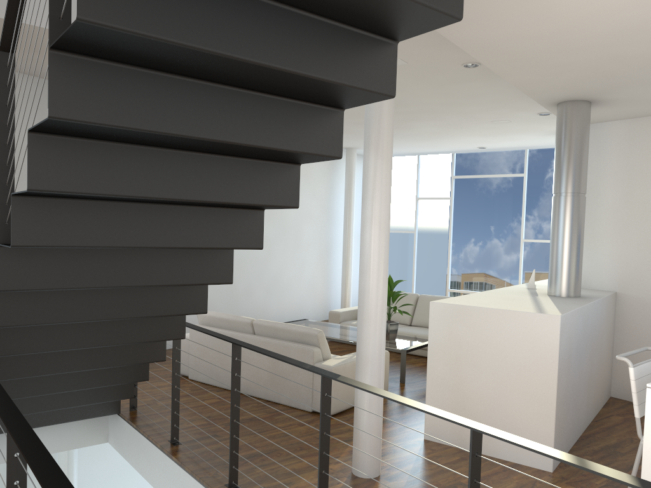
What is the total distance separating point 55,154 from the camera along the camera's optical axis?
159cm

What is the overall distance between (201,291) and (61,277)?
2.39 ft

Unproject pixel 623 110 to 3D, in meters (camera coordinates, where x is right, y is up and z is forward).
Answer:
(2.17, 1.08, 4.11)

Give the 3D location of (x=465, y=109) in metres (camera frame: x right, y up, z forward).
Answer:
(1.28, 1.37, 5.17)

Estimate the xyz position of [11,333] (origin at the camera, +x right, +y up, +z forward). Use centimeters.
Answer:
(-135, -32, 243)

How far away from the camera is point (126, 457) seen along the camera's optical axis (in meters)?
3.64

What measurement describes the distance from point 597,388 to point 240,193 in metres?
3.21

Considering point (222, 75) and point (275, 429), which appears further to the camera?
point (275, 429)

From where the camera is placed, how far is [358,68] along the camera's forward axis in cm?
162

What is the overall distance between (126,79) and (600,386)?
389cm

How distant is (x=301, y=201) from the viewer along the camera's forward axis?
735 centimetres

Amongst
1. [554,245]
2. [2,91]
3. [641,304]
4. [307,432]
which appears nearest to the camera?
[2,91]

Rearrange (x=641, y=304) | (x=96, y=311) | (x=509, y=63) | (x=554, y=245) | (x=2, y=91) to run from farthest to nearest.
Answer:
(x=641, y=304) > (x=554, y=245) > (x=509, y=63) > (x=96, y=311) > (x=2, y=91)

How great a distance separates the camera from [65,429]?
375 centimetres

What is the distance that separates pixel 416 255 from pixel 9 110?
687 centimetres

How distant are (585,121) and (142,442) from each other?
11.7ft

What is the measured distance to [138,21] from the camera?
123 cm

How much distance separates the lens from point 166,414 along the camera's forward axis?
12.2 ft

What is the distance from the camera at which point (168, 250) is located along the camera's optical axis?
233 centimetres

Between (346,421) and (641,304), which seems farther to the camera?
(641,304)

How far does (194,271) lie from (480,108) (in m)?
3.62

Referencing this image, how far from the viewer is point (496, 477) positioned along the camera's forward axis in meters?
2.92
